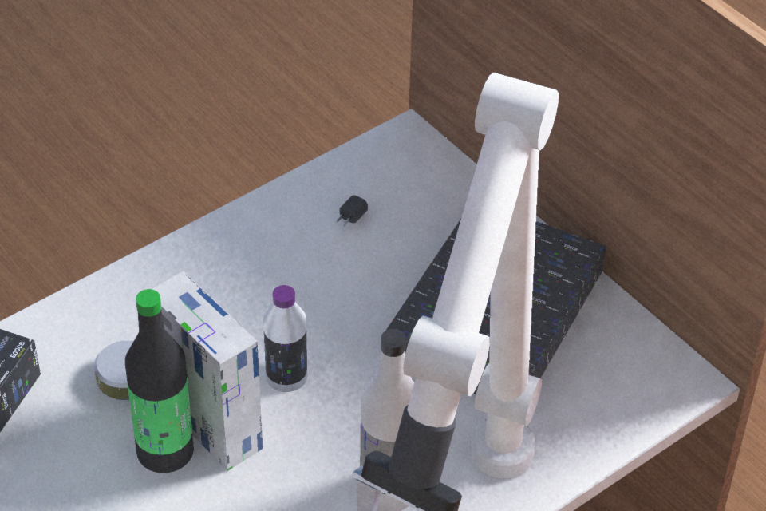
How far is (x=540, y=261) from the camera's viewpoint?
261.9 centimetres

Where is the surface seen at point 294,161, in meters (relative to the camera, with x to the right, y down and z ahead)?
(-0.191, -0.201, 3.937)

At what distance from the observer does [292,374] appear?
8.181 ft

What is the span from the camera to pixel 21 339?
8.134ft

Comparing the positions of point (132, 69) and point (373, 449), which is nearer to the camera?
point (373, 449)

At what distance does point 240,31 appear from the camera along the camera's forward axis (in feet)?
13.890

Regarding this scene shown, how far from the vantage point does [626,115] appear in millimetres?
2470

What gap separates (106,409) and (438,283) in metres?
0.494

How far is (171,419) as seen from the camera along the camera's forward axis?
2.346m

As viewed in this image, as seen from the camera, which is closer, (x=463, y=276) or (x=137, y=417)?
(x=463, y=276)

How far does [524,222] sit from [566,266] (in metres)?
0.602

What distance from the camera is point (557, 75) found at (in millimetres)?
2560

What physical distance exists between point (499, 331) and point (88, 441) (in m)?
0.610

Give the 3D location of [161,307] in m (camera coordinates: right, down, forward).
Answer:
(-0.281, 0.066, 2.330)

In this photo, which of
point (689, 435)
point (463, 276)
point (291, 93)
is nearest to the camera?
point (463, 276)

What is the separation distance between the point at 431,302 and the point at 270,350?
0.809 feet

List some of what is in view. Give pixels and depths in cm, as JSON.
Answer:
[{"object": "charger", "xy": [353, 209], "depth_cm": 272.9}, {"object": "bottle", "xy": [285, 342], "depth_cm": 244.3}]

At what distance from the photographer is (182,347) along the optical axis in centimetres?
233.9
